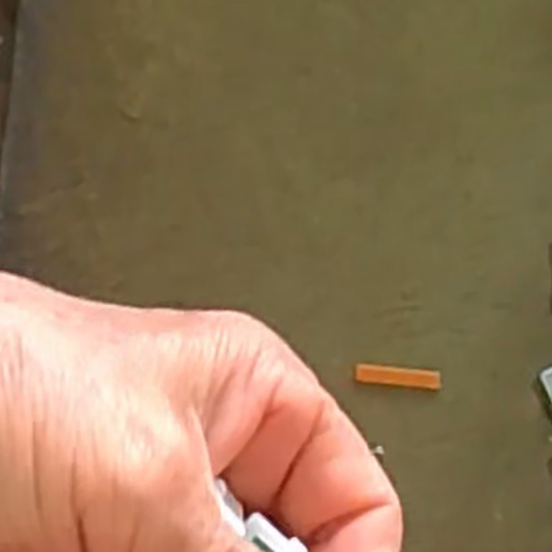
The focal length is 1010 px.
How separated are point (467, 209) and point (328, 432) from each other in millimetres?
96

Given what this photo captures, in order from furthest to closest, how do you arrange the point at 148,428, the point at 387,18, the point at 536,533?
the point at 387,18
the point at 536,533
the point at 148,428

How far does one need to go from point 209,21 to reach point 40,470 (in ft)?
0.509

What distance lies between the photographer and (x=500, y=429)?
0.266m

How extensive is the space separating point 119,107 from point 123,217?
0.031 m

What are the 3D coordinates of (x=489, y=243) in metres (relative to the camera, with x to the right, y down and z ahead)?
(0.058, -0.009, 0.275)

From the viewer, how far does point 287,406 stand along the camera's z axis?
20.1cm

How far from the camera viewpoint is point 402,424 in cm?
26.3

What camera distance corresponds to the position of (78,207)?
0.267 metres

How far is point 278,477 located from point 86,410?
4.9 centimetres

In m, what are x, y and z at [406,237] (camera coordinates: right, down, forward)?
(0.035, -0.010, 0.272)

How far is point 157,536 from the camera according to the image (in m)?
0.168

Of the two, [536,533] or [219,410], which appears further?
[536,533]

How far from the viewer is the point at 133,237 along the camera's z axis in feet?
0.871

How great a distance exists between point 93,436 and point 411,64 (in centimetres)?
15.9

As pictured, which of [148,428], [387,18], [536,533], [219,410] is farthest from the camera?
[387,18]

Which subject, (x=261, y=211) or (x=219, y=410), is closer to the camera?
(x=219, y=410)

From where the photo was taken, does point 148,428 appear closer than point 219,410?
Yes

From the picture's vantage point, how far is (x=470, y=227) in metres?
0.275

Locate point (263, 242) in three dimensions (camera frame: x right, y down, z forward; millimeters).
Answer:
(-3, -9, 269)

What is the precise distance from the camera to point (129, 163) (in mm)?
271

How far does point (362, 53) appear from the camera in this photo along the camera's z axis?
0.933 feet

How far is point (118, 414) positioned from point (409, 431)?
11.0 cm
